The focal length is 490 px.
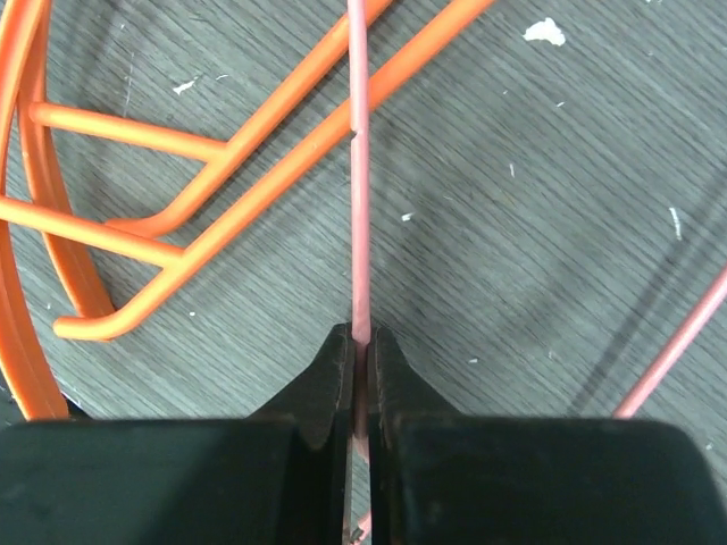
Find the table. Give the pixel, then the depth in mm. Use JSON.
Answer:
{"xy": [576, 228], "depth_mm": 142}

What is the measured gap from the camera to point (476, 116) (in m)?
0.14

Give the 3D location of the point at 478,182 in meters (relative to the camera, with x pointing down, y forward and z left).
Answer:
(-0.026, 0.143, -0.034)

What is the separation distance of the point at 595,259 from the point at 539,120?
0.04 meters

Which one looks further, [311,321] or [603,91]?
[311,321]

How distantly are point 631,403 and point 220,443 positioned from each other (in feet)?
0.49

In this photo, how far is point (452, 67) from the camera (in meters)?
0.14

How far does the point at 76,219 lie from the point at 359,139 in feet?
0.27

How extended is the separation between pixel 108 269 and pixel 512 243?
13.1 centimetres

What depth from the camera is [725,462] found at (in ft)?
0.48

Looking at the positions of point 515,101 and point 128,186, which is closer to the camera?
point 515,101

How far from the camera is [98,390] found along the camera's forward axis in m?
0.17

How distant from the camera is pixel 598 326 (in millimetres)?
146

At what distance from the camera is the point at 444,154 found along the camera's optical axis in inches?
5.64

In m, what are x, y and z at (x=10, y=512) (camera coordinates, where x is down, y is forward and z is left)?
(0.015, 0.031, 0.022)

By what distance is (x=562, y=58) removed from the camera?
0.440ft

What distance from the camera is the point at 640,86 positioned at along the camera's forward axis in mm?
133
